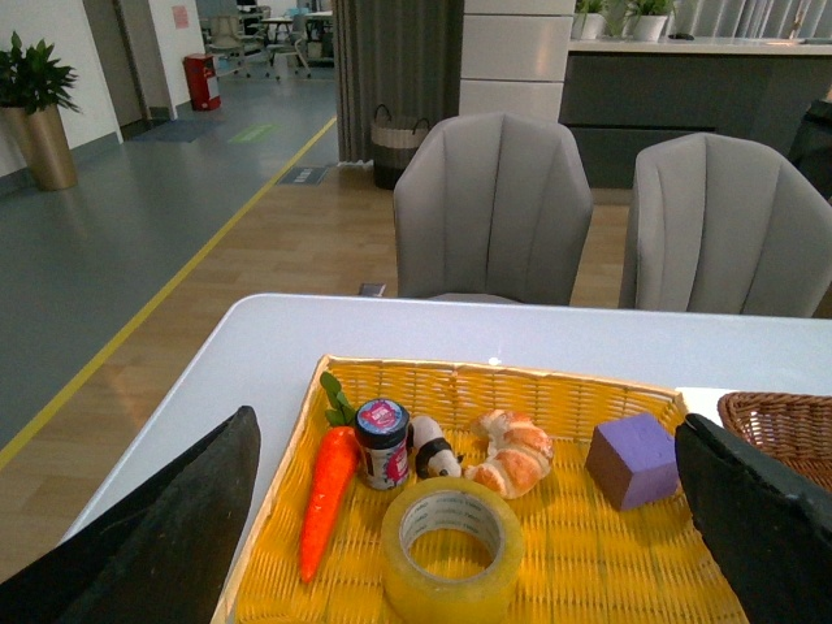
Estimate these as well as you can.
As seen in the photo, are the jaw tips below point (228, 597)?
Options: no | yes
no
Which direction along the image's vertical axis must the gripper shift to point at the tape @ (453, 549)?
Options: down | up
down
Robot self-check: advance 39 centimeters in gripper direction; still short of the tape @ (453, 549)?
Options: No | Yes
No
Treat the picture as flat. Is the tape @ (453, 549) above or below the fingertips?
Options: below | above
below
